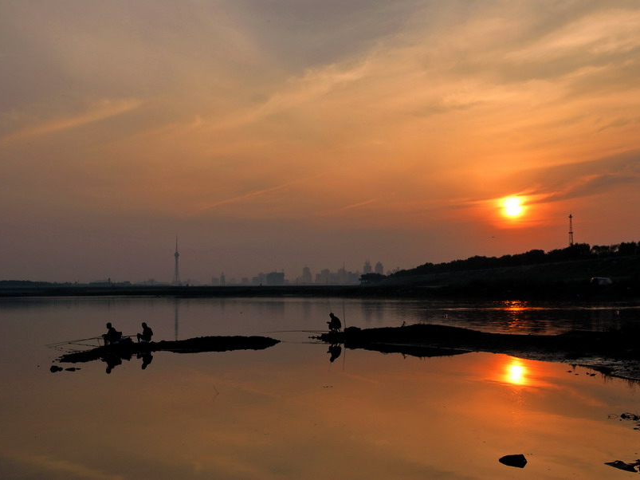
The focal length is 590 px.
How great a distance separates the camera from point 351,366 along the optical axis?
33.7m

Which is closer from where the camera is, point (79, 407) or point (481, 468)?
point (481, 468)

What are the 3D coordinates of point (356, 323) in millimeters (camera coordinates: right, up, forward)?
(3934, -8947, 62880)

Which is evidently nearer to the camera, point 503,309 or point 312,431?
point 312,431

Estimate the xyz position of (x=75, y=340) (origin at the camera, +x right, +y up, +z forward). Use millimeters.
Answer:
(-21016, -8613, 50802)

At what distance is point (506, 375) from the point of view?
28.8 meters

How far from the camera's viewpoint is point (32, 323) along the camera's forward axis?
69284 millimetres

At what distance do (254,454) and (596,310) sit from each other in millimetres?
60088

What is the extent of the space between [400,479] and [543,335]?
31335 mm

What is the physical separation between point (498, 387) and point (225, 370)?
48.3ft

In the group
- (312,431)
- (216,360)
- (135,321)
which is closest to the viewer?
(312,431)

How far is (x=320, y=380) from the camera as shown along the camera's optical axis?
29.1 meters

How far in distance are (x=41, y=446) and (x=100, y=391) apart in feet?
28.1

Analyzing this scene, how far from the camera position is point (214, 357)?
3786cm

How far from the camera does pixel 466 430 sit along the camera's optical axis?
19.2m

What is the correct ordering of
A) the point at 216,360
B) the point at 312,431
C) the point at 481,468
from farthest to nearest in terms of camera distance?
1. the point at 216,360
2. the point at 312,431
3. the point at 481,468

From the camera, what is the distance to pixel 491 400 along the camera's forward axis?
2358 centimetres

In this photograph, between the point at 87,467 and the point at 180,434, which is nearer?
the point at 87,467

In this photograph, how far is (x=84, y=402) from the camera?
2499 centimetres

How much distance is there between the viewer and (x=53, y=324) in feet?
220

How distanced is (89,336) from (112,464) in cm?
4067

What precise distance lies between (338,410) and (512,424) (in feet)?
21.5

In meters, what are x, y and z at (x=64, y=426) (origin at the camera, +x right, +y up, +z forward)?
(-9.13, -6.67, 21.17)
